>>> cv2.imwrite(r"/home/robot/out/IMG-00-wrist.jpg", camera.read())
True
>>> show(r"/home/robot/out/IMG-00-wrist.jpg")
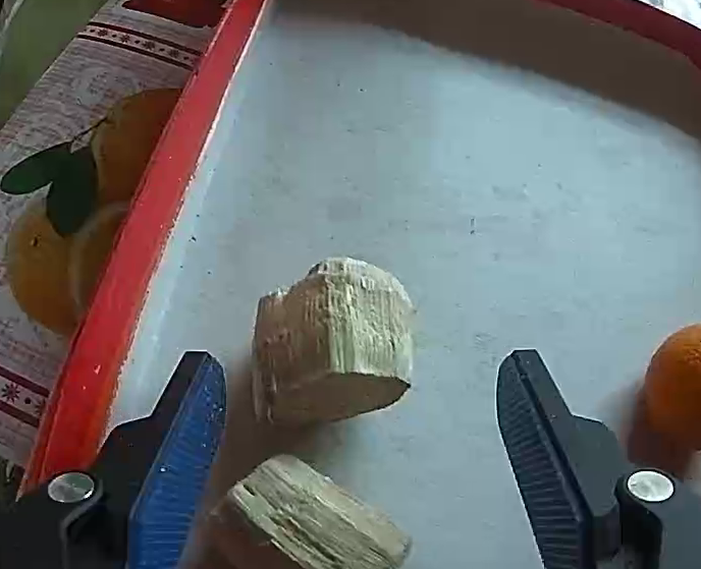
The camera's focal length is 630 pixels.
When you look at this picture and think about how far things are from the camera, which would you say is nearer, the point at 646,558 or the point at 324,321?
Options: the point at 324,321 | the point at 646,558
the point at 646,558
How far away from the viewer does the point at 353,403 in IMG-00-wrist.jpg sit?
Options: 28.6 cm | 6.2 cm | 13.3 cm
13.3 cm
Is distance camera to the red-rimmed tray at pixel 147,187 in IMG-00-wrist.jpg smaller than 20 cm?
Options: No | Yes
Yes
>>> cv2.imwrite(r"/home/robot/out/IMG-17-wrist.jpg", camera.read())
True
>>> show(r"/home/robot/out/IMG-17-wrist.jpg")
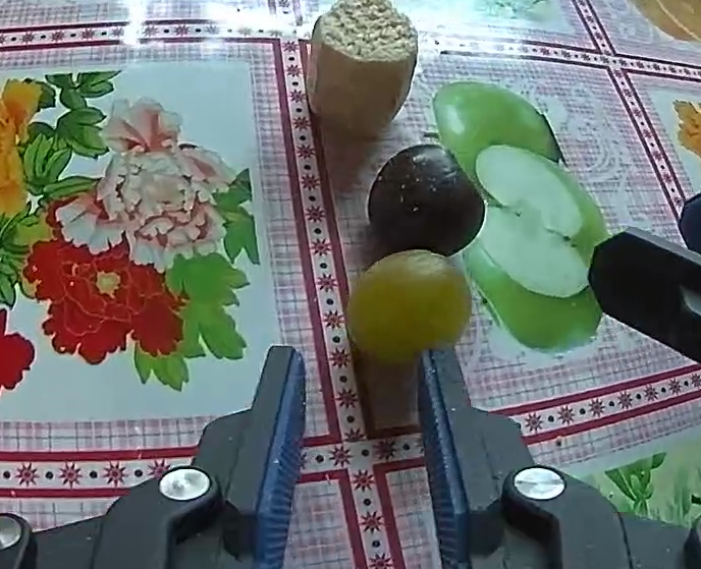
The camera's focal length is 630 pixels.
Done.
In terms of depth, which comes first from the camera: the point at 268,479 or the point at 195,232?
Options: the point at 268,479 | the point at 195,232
the point at 268,479
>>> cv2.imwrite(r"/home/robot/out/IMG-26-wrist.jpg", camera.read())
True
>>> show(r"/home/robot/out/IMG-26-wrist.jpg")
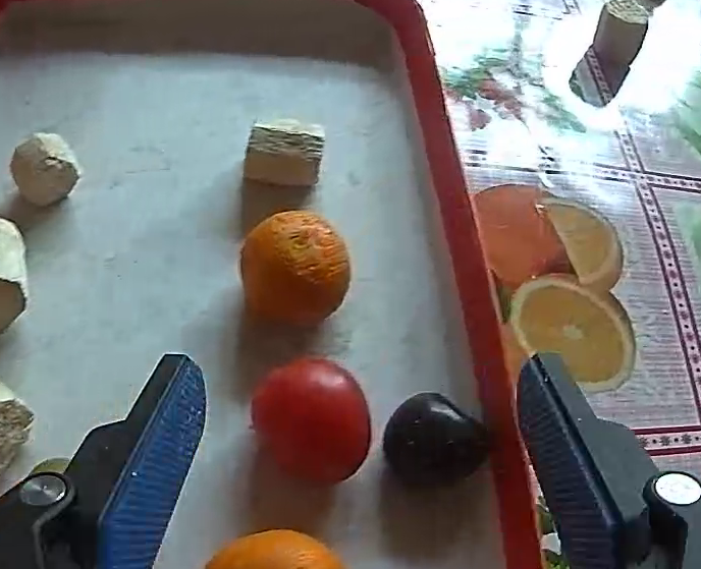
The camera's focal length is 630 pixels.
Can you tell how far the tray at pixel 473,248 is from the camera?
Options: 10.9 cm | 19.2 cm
19.2 cm
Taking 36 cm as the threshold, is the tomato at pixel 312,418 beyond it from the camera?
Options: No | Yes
No
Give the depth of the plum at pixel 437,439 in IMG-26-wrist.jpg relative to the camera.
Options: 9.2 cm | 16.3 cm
16.3 cm
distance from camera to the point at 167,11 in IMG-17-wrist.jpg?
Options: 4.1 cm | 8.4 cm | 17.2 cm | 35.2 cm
17.2 cm
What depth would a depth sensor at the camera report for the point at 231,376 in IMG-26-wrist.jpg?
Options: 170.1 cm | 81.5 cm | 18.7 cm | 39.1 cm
18.7 cm
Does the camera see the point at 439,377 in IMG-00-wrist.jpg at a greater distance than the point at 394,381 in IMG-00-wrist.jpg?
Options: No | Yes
Yes
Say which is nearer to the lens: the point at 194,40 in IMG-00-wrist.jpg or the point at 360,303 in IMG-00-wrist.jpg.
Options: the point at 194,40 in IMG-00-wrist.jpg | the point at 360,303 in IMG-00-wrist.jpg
the point at 360,303 in IMG-00-wrist.jpg
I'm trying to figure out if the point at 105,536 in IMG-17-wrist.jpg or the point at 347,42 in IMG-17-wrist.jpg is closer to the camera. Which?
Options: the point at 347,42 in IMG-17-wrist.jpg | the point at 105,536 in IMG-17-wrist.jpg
the point at 105,536 in IMG-17-wrist.jpg
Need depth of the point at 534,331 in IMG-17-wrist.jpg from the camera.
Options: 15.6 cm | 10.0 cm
15.6 cm
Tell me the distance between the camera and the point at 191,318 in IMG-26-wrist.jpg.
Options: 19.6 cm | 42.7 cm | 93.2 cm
19.6 cm
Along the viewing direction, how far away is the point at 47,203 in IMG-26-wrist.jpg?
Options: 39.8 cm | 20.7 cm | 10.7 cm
20.7 cm
